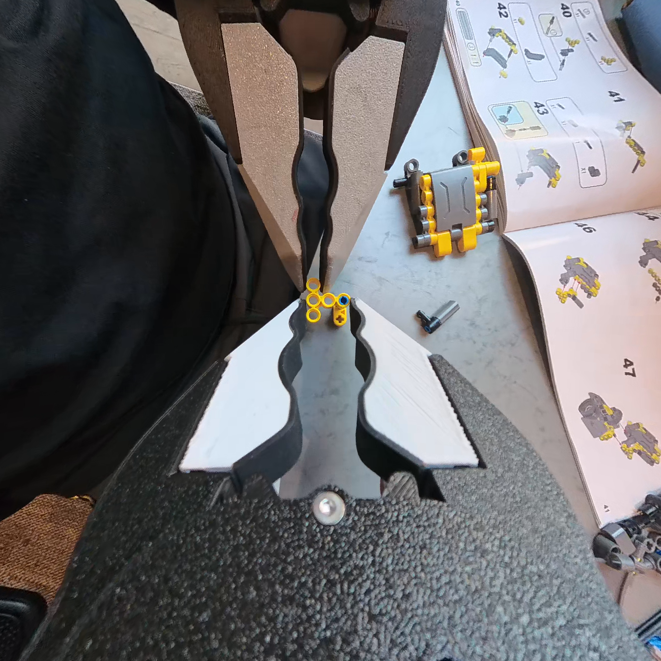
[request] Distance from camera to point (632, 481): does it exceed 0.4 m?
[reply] No.
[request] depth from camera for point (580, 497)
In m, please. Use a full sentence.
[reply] The camera is separated from point (580, 497) by 0.161 m.
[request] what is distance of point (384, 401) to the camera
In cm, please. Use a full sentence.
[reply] The distance from the camera to point (384, 401) is 7.9 cm.
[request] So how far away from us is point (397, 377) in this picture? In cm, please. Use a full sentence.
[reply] The range from the camera to point (397, 377) is 8.7 cm.
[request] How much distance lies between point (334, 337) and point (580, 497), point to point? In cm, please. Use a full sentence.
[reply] The 3D distance between point (334, 337) and point (580, 497) comes to 17.1 cm.
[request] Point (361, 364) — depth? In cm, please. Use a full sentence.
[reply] The estimated depth of point (361, 364) from the camera is 10.9 cm.
